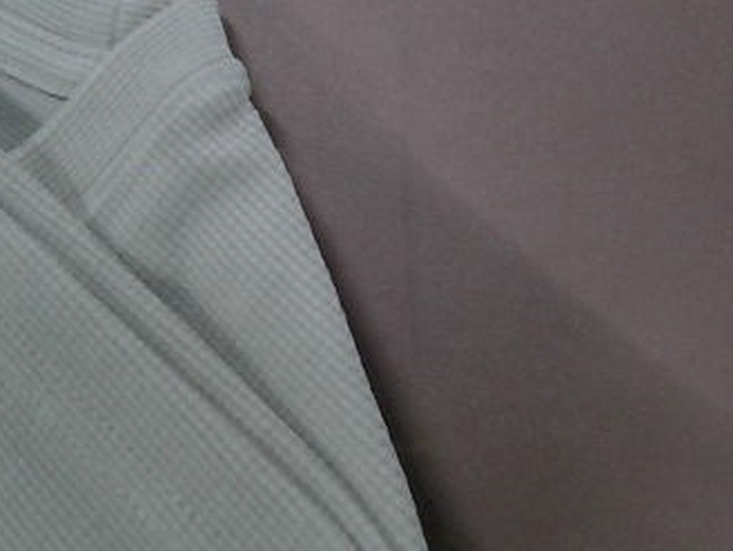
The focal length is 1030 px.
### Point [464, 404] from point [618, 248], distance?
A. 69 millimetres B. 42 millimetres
B.

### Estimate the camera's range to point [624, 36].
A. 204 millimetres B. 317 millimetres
A.

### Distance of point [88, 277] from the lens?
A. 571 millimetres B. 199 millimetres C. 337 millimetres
B.

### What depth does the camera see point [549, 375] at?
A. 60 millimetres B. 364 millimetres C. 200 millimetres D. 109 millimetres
C.

